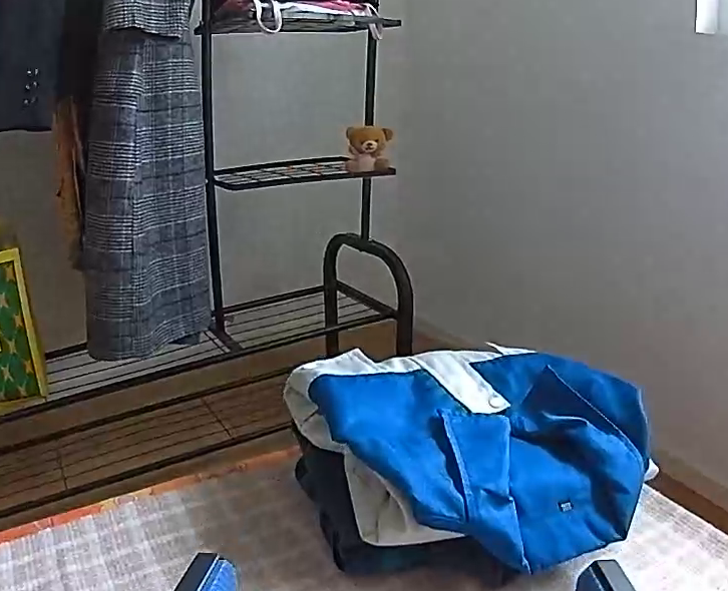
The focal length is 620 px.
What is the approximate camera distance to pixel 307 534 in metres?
0.546

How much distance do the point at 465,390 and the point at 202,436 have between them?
78.8cm

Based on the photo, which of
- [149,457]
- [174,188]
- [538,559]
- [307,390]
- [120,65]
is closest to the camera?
[538,559]

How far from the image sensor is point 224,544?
1.740 ft

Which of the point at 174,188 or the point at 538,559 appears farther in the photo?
the point at 174,188

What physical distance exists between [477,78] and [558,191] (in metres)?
0.375

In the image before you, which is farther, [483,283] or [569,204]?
[483,283]

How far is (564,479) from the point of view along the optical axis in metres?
0.500

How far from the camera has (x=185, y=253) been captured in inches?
38.41

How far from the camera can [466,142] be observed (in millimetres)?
1527

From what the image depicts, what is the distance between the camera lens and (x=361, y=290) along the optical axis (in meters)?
1.554

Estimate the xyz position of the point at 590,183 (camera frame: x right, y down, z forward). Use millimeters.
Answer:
(465, -247, 1226)

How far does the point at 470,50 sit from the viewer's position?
1.457 metres

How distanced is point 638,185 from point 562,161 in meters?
0.200

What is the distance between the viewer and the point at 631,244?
115.6 cm

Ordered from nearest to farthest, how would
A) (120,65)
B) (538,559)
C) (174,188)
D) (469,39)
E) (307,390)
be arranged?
(538,559) < (307,390) < (120,65) < (174,188) < (469,39)

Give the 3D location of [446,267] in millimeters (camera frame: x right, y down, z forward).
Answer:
(222, -77, 1667)

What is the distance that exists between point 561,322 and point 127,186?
3.136 feet

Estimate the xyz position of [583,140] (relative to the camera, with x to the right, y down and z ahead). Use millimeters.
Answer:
(451, -340, 1222)

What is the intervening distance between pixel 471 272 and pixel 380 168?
47.6cm

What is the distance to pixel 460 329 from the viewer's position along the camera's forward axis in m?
1.660

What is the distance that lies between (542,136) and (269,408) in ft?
2.822

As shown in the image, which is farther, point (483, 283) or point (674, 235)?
point (483, 283)
